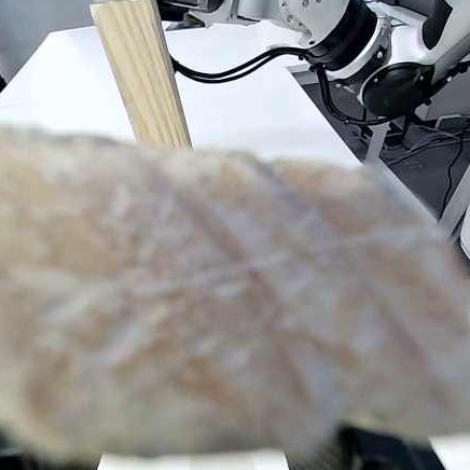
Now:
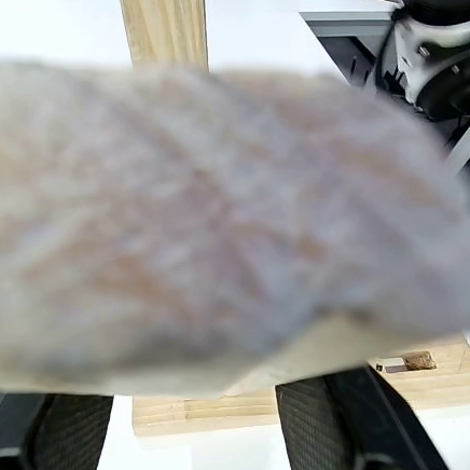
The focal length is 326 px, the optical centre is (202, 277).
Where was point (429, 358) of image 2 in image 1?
hidden
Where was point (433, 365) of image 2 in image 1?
hidden
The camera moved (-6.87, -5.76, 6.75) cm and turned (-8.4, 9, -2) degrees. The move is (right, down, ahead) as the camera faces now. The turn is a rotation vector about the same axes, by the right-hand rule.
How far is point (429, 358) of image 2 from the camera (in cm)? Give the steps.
In image 1: hidden, so can't triangulate
Depth by eye: about 18.7 cm
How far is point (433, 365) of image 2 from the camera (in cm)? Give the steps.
In image 1: hidden, so can't triangulate
Depth by eye: about 18.6 cm
